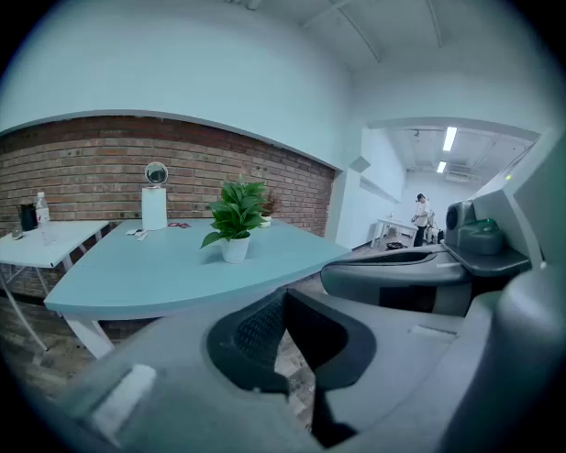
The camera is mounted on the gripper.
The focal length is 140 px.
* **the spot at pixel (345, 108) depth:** 1.36 metres
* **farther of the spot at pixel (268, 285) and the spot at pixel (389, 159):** the spot at pixel (389, 159)
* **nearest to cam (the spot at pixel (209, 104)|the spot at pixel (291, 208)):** the spot at pixel (209, 104)
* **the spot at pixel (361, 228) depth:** 2.73 metres
